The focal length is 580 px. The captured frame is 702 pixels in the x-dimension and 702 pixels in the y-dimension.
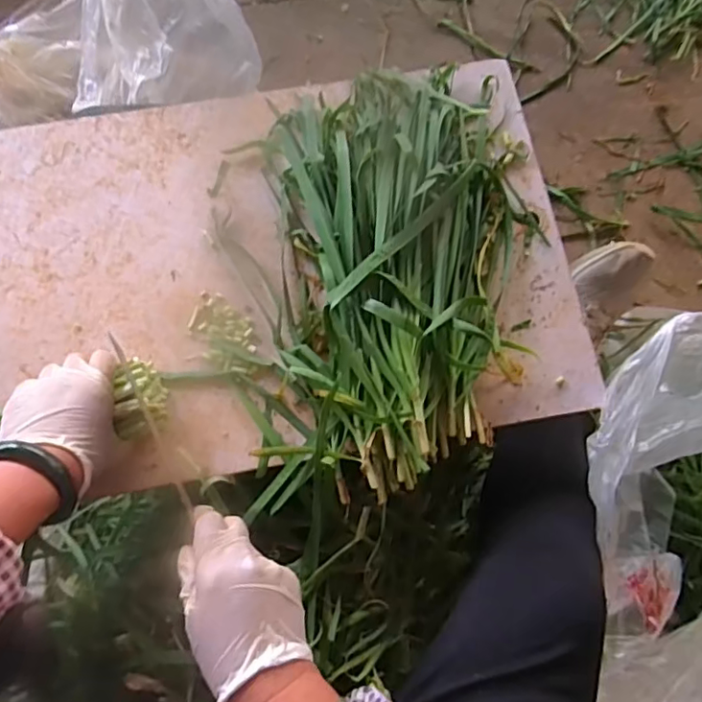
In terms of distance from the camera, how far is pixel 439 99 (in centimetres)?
62.1

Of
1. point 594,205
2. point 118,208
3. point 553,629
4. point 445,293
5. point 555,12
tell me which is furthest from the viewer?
point 555,12

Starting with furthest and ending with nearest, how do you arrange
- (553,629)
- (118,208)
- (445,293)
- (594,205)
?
(594,205) > (118,208) > (445,293) > (553,629)

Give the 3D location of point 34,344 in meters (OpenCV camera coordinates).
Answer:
(-0.310, -0.006, 0.564)

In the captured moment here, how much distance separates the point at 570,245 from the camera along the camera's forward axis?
3.137 ft

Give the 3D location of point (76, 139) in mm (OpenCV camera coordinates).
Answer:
(-301, -232, 631)

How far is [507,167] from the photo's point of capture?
2.059 feet

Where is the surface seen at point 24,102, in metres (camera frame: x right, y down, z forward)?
(-0.503, -0.384, 0.889)

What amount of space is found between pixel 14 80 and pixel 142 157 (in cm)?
41.4

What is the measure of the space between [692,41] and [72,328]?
1.22 meters

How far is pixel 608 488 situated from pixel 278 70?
0.92 metres

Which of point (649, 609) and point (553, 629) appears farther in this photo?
point (649, 609)

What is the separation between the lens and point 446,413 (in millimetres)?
525

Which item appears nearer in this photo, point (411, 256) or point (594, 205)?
point (411, 256)

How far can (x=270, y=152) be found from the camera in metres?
0.62

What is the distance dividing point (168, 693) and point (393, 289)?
422 millimetres

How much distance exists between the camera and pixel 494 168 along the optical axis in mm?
619

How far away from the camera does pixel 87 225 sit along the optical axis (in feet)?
1.97

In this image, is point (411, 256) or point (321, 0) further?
point (321, 0)

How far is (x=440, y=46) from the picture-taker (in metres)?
1.07

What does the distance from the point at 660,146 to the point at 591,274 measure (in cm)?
45.6

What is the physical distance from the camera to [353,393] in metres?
0.51

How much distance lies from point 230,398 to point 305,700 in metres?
0.27
